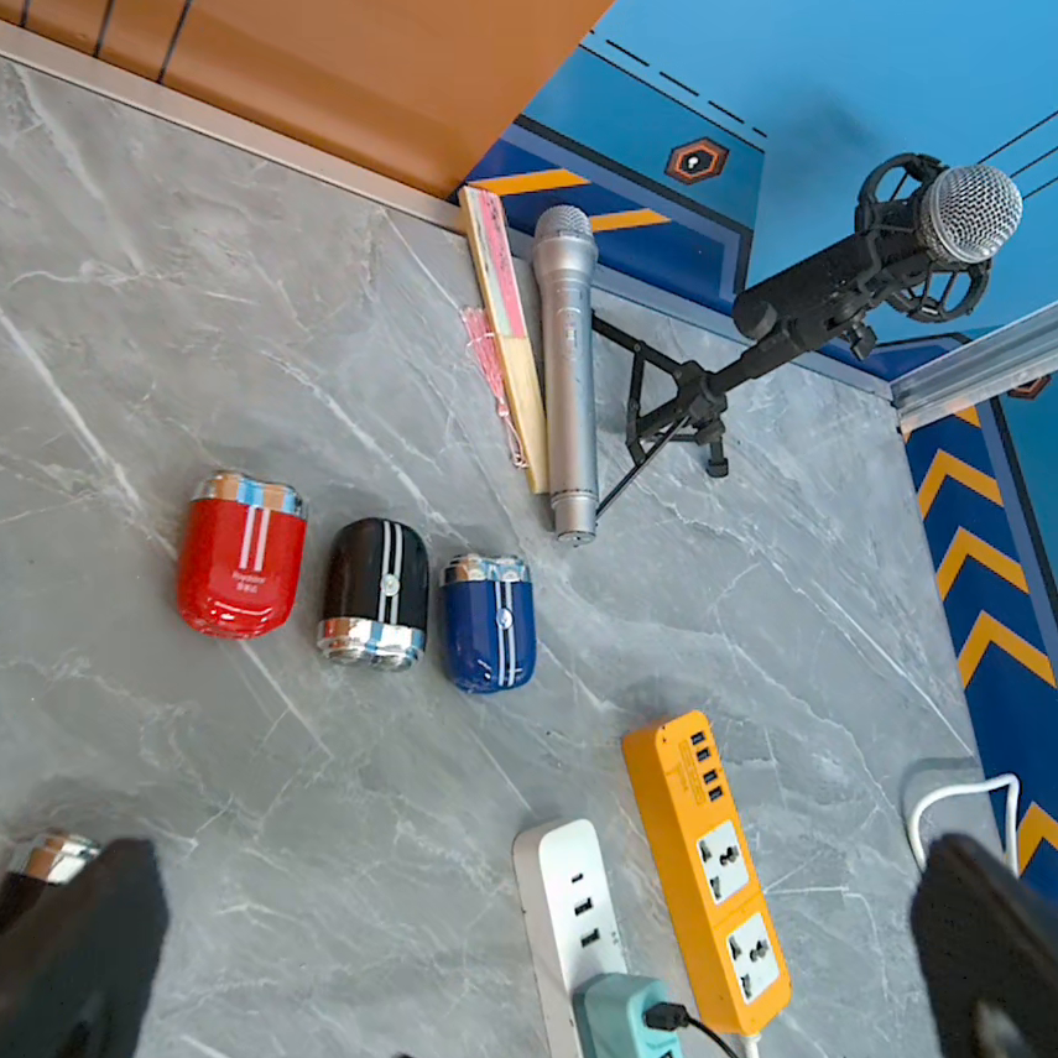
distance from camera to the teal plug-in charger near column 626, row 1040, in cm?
About 38.0 centimeters.
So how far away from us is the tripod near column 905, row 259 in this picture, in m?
About 0.488 meters.
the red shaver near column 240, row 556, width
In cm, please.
About 5.4 centimeters.
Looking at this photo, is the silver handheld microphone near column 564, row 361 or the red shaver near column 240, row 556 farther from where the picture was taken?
The silver handheld microphone.
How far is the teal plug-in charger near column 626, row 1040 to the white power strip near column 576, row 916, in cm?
About 5.9 centimeters.
